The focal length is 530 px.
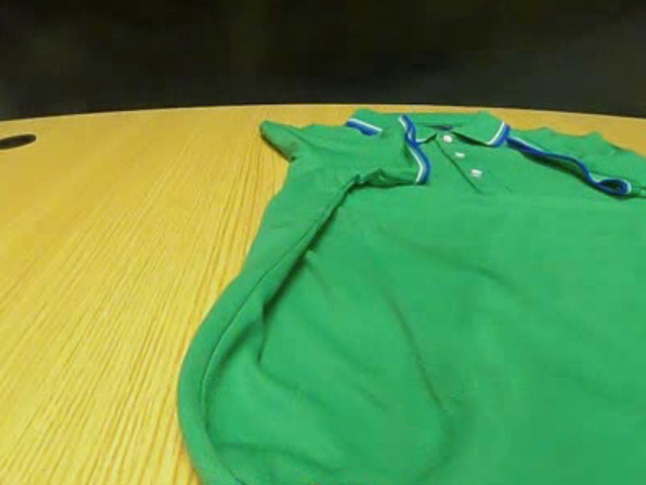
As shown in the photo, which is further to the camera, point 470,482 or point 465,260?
point 465,260

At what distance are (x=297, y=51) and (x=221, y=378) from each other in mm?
545

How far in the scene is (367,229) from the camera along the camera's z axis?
1.039 ft

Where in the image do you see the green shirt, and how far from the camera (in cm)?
[530, 379], 20.0 cm

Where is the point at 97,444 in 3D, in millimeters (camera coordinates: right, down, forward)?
(-82, 85, 167)

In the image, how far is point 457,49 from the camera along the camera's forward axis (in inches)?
25.04

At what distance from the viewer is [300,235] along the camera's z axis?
0.958 ft

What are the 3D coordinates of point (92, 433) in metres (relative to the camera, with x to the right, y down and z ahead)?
(-0.086, 0.083, 0.172)

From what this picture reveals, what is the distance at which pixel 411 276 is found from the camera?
272mm

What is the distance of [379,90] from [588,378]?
549 millimetres

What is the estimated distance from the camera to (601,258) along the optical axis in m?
0.282

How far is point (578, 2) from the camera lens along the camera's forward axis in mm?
603

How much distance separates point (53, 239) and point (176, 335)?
0.147 meters

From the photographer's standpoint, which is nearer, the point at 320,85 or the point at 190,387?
the point at 190,387

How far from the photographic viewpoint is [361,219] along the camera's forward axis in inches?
12.90

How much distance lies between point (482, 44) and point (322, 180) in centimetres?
42.0

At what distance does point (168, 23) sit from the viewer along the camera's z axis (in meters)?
0.595

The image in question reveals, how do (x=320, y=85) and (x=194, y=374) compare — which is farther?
(x=320, y=85)
